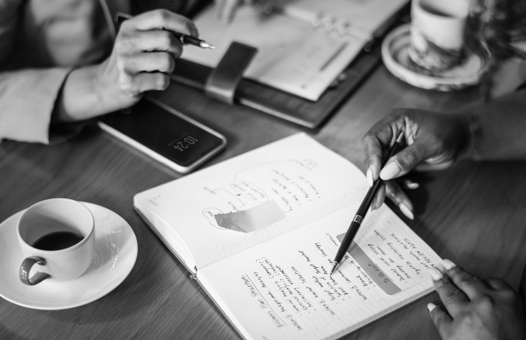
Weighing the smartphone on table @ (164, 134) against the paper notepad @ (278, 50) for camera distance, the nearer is the smartphone on table.
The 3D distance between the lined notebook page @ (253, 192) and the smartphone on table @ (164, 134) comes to 5.1 inches.
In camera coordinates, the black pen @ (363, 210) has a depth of 25.9 inches.
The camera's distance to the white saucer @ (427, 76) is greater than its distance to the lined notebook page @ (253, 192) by 6.0 inches.
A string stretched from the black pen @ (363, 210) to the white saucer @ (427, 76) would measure 10.2 inches.
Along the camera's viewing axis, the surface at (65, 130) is 30.2 inches out.
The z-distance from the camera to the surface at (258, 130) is 30.9 inches.
